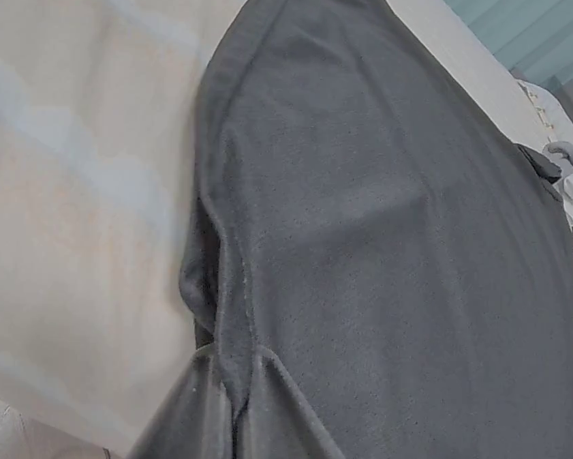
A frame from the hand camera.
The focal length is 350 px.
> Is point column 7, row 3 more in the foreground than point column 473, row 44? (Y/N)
Y.
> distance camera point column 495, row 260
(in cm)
~25.8 centimeters.
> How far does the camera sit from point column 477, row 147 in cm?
~34.2 centimeters.
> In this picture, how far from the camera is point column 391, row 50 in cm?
~30.1 centimeters.
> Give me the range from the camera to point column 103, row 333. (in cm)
~9.1 centimeters.
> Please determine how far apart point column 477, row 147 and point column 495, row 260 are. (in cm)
~13.9 centimeters.
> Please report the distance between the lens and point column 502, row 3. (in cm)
~131.5 centimeters.
